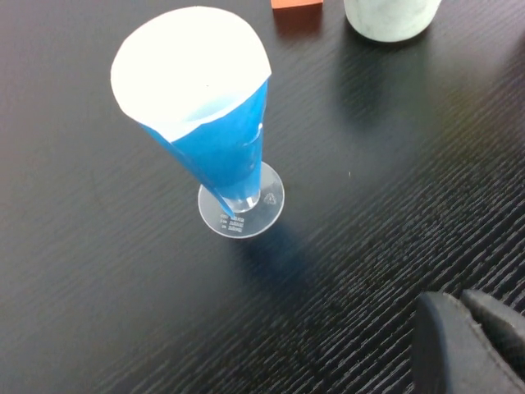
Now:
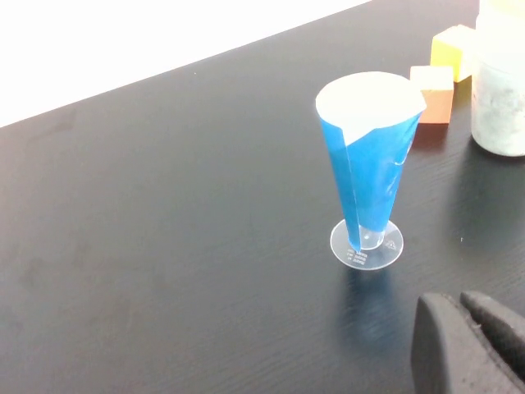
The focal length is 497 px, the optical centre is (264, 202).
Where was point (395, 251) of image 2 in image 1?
[276, 205]
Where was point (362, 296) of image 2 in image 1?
[245, 275]
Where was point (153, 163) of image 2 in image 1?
out of view
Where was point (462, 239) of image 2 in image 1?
[350, 173]
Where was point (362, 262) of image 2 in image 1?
[240, 228]
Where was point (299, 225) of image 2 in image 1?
[159, 187]
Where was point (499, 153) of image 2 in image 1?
[385, 41]
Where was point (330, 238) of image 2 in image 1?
[199, 200]
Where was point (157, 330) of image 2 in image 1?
[5, 371]
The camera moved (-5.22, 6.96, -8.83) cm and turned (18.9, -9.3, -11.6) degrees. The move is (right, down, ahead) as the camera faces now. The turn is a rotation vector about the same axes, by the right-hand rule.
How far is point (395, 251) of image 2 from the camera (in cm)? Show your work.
Same point in image 1: (276, 205)
Lens distortion: small
With the camera's turn undone = (276, 205) rotated by (-18.9, 9.3, 11.6) degrees = (343, 388)
Parallax in y = 388 − 251 = 137 px
Pixels from centre = 388 − 202 = 186 px
Depth = (focal length × move down − pixels from centre × move ahead) / parallax = (497 × 6.96 − 186 × (-8.83)) / 137 = (3459.12 − (-1642.38)) / 137 = 5101.5 / 137 = 37.2 cm
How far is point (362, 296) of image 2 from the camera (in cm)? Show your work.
Same point in image 1: (245, 275)
Lens distortion: small
With the camera's turn undone = (245, 275) rotated by (-18.9, 9.3, 11.6) degrees = (294, 460)
Parallax in y = 460 − 296 = 164 px
Pixels from centre = 460 − 202 = 258 px
Depth = (focal length × move down − pixels from centre × move ahead) / parallax = (497 × 6.96 − 258 × (-8.83)) / 164 = (3459.12 − (-2278.14)) / 164 = 5737.26 / 164 = 35.0 cm
